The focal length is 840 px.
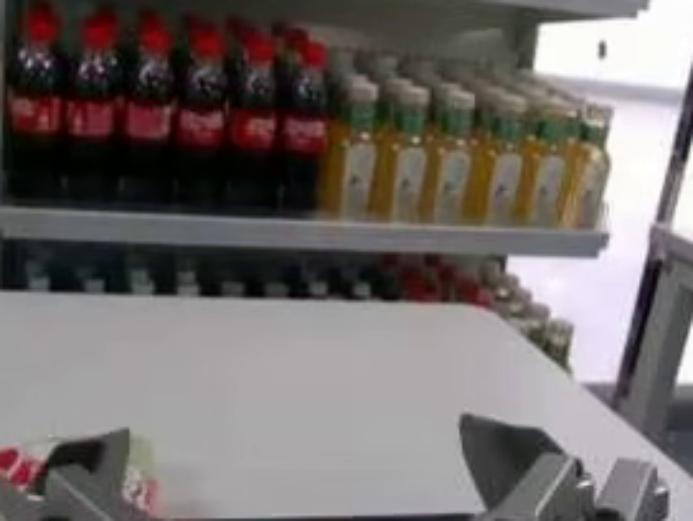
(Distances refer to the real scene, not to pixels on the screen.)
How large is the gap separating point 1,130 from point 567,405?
75.2cm

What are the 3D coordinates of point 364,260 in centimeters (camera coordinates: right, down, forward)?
(2.6, 0.0, 142.4)

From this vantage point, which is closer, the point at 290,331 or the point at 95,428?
the point at 95,428

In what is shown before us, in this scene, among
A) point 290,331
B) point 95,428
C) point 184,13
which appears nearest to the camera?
point 95,428

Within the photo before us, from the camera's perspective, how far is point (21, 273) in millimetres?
1228

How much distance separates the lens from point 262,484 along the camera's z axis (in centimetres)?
42.2

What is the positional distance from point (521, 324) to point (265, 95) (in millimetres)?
528

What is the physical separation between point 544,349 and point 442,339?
734 mm

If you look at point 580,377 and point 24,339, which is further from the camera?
point 580,377

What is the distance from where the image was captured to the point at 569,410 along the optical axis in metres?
0.56

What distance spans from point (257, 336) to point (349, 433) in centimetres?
13.3

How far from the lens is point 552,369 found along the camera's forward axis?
617mm

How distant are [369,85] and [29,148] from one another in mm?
458

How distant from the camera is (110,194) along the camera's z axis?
109.0 centimetres

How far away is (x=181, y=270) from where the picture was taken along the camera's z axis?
128.8cm

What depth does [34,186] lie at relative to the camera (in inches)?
41.52

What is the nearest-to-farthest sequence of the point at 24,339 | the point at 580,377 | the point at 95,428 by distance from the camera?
1. the point at 95,428
2. the point at 24,339
3. the point at 580,377

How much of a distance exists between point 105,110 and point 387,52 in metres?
0.62

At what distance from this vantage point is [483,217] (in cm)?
123.7

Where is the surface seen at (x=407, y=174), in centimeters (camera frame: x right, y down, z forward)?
(8.2, -12.0, 118.6)

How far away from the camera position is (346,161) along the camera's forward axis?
115.6 cm

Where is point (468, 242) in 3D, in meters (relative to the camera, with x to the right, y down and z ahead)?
(0.170, -0.025, 1.218)

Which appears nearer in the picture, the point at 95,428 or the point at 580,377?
the point at 95,428
